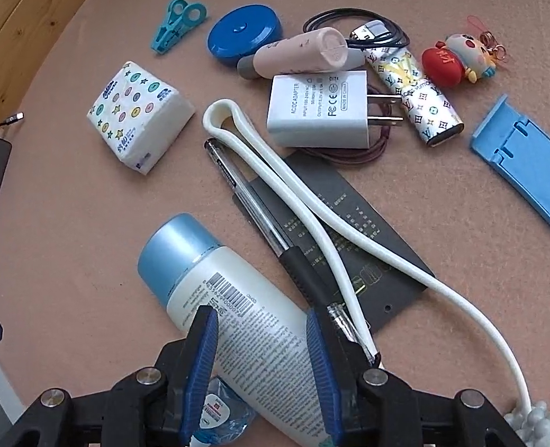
How far is the pen at 254,207 located from the black card at 339,234? approximately 4.4 centimetres
How far is the blue phone stand at 535,176 located from the white lotion tube at 254,319? approximately 14.5 centimetres
How far is the tissue pack at 138,115 located from the white bendy strap at 313,202? approximately 11.7 centimetres
How far is the point at 488,76 located from the charger at 318,109? approximately 9.5 centimetres
How far is the point at 202,189 located from the point at 66,230? approximately 13.4 centimetres
How far is the point at 429,158 located from the point at 522,196? approximately 5.1 centimetres
